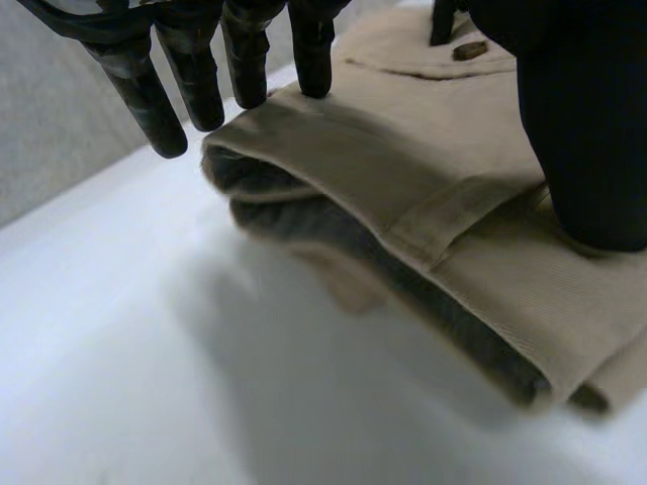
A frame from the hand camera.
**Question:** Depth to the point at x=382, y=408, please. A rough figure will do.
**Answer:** The camera is separated from the point at x=382, y=408 by 10 inches.

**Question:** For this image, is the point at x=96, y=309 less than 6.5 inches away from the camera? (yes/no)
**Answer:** No

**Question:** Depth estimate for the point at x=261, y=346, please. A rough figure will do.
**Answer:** The estimated depth of the point at x=261, y=346 from the camera is 12 inches.

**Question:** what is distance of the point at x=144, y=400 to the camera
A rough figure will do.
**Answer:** From the lens, the point at x=144, y=400 is about 11 inches away.

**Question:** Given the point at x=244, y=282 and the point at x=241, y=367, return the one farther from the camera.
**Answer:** Out of the point at x=244, y=282 and the point at x=241, y=367, the one further from the camera is the point at x=244, y=282.

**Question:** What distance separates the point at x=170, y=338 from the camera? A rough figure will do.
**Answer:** The point at x=170, y=338 sits 13 inches from the camera.

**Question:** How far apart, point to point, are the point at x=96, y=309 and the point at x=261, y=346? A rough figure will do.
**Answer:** The distance separating the point at x=96, y=309 and the point at x=261, y=346 is roughly 7 inches.

